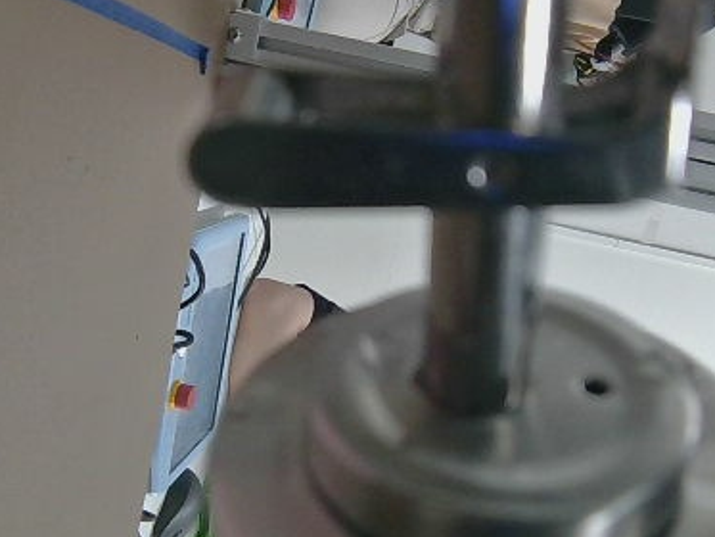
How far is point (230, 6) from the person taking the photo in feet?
2.00

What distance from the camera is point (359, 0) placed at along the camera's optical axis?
1440 millimetres

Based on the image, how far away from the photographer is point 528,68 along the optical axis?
11.7cm

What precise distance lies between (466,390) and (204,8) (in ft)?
1.57

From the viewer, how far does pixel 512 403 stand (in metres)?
0.13

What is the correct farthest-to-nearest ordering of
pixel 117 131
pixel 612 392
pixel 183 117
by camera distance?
pixel 183 117
pixel 117 131
pixel 612 392

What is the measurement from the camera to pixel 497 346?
129mm

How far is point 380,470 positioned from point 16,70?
0.30 metres

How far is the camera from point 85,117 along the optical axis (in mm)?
435

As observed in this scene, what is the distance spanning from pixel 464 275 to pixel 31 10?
300 millimetres

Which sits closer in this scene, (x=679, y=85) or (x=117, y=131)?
(x=679, y=85)

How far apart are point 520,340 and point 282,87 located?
0.08 meters

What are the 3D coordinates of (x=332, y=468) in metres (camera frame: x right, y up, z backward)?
(-0.004, -0.030, -0.130)

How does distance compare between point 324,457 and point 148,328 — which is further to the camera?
point 148,328

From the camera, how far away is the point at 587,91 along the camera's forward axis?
13.1 cm

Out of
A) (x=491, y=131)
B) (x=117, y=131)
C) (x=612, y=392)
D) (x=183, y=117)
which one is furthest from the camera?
(x=183, y=117)

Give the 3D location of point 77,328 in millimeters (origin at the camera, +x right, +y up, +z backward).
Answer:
(-151, -33, -480)

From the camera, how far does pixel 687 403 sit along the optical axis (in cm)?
13.8

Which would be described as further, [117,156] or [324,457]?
[117,156]

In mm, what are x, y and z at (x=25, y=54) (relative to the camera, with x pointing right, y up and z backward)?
(-137, 88, -368)

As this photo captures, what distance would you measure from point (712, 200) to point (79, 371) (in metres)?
0.41

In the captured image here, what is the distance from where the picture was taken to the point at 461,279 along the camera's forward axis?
127mm

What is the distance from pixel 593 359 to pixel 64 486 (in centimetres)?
43.5
